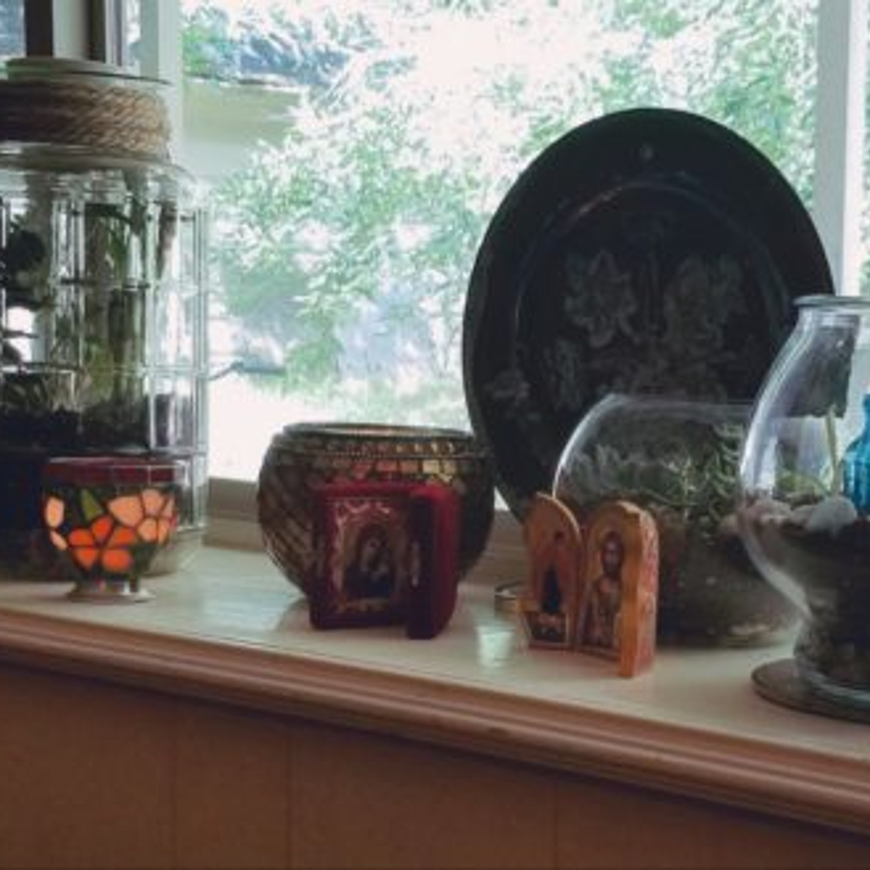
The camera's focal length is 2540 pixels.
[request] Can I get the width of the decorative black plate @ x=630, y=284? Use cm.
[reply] Around 23.5 centimetres, I'd say.
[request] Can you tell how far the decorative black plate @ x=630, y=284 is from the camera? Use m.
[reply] Its depth is about 1.535 metres.
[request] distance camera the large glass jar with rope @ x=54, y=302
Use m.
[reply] The camera is 1.705 metres from the large glass jar with rope @ x=54, y=302.
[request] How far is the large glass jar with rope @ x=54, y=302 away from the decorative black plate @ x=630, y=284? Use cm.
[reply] Approximately 42.5 centimetres.
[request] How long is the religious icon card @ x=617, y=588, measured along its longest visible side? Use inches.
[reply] Somewhere around 3.6 inches.
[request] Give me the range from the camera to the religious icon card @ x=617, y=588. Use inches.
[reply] Its depth is about 54.1 inches.
